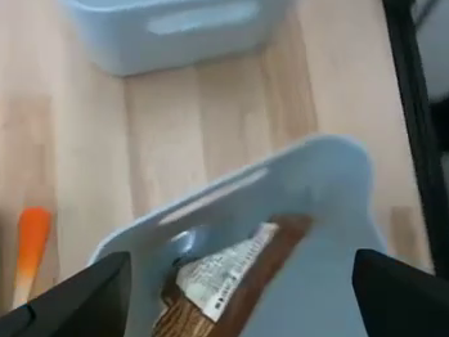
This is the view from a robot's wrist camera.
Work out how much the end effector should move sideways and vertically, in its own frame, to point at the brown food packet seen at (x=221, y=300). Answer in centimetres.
0.5 centimetres to the left, then 2.8 centimetres down.
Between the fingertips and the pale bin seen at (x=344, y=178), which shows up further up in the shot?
The pale bin seen at (x=344, y=178).
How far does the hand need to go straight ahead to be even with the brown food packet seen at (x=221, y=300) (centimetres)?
2.5 centimetres.
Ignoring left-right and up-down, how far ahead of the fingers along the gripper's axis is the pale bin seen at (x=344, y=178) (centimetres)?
9.8 centimetres.
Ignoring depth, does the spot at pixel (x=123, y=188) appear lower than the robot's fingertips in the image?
No.
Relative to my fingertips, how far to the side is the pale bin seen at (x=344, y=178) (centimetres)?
5.7 centimetres to the right.
